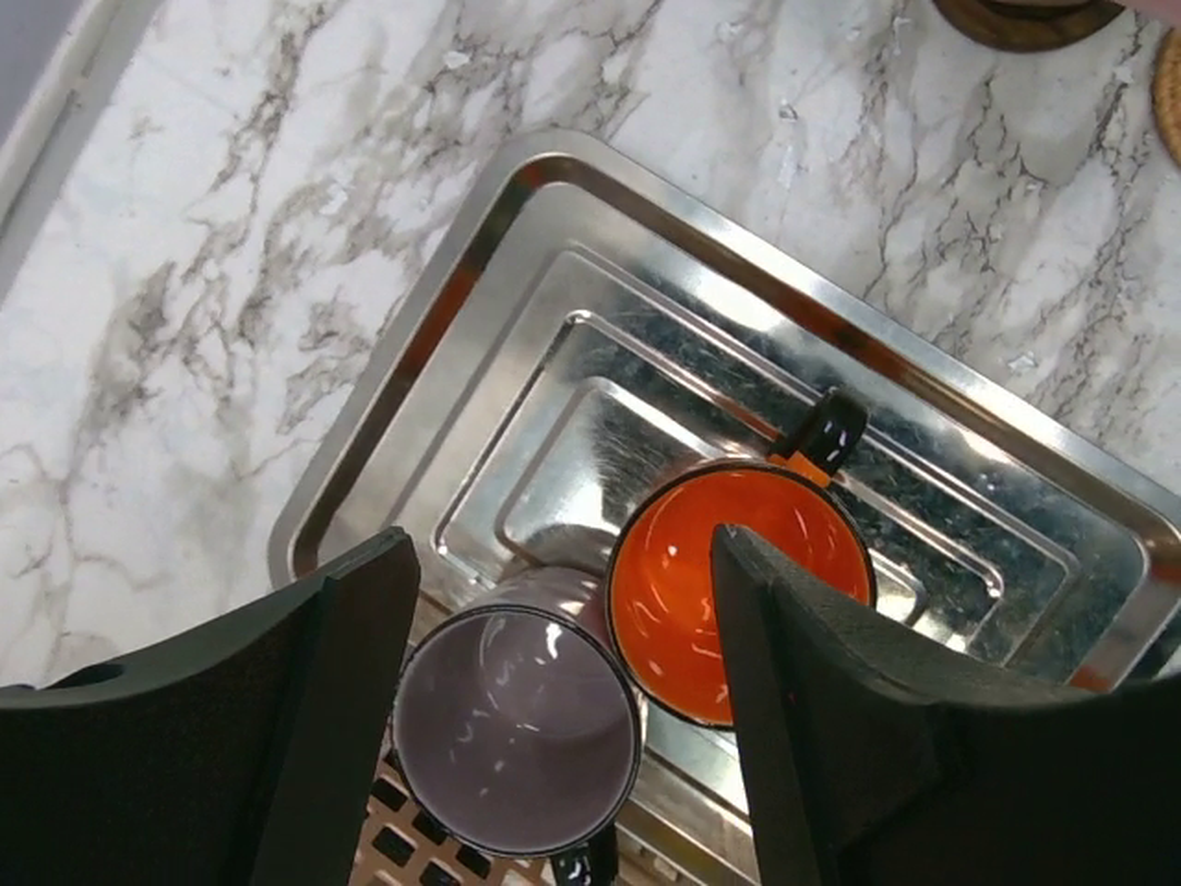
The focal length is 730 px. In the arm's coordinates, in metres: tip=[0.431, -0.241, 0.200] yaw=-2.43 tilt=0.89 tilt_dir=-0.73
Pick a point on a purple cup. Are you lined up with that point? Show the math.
Purple cup: pixel (519, 728)
Where the gripper would land if lowered straight down: (640, 497)
Gap right in the picture ≈ -0.057 m
Gap up in the picture ≈ -0.106 m
Picture right, in the arm's axes = (cos(yaw), sin(yaw)) = (cos(-2.43), sin(-2.43)) = (-0.757, -0.653)
Picture up, in the arm's axes = (-sin(yaw), cos(yaw)) = (0.653, -0.757)
Move = gap right × picture right + gap up × picture up = -0.057 × (-0.757, -0.653) + (-0.106) × (0.653, -0.757) = (-0.026, 0.117) m
Goal = tip + move = (0.431, -0.241) + (-0.026, 0.117) = (0.405, -0.124) m
Length of the move = √((-0.026)² + 0.117²) = 0.120 m
Lined up (within 0.02 m)? 0.120 ≥ 0.02, so no
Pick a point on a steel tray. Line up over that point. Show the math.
Steel tray: pixel (596, 336)
Where the gripper would land if lowered straight down: (640, 497)
Gap right in the picture ≈ -0.019 m
Gap up in the picture ≈ 0.072 m
Picture right, in the arm's axes = (cos(yaw), sin(yaw)) = (cos(-2.43), sin(-2.43)) = (-0.757, -0.653)
Picture up, in the arm's axes = (-sin(yaw), cos(yaw)) = (0.653, -0.757)
Move = gap right × picture right + gap up × picture up = -0.019 × (-0.757, -0.653) + 0.072 × (0.653, -0.757) = (0.061, -0.042) m
Goal = tip + move = (0.431, -0.241) + (0.061, -0.042) = (0.492, -0.283) m
Length of the move = √(0.061² + (-0.042)²) = 0.074 m
Lined up to begin with (within 0.02 m)? 0.074 ≥ 0.02, so no
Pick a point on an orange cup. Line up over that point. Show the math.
Orange cup: pixel (661, 619)
Where the gripper would land if lowered straight down: (640, 497)
Gap right in the picture ≈ 0.013 m
Gap up in the picture ≈ -0.038 m
Picture right, in the arm's axes = (cos(yaw), sin(yaw)) = (cos(-2.43), sin(-2.43)) = (-0.757, -0.653)
Picture up, in the arm's axes = (-sin(yaw), cos(yaw)) = (0.653, -0.757)
Move = gap right × picture right + gap up × picture up = 0.013 × (-0.757, -0.653) + (-0.038) × (0.653, -0.757) = (-0.035, 0.020) m
Goal = tip + move = (0.431, -0.241) + (-0.035, 0.020) = (0.396, -0.221) m
Length of the move = √((-0.035)² + 0.020²) = 0.040 m
Lined up to begin with (within 0.02 m)? 0.040 ≥ 0.02, so no
